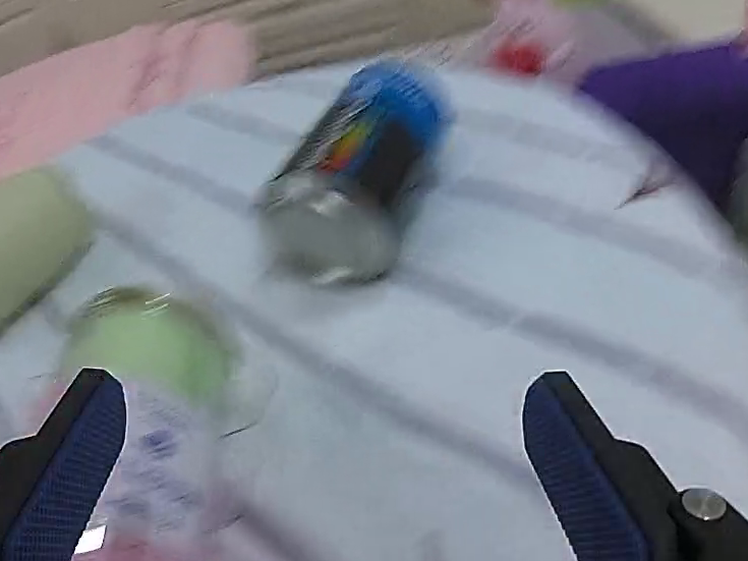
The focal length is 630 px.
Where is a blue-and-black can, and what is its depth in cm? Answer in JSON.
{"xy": [335, 211], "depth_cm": 26.7}
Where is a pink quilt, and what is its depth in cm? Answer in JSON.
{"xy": [13, 123], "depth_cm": 121.4}
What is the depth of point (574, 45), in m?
0.626
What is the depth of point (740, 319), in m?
0.211
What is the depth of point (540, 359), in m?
0.224
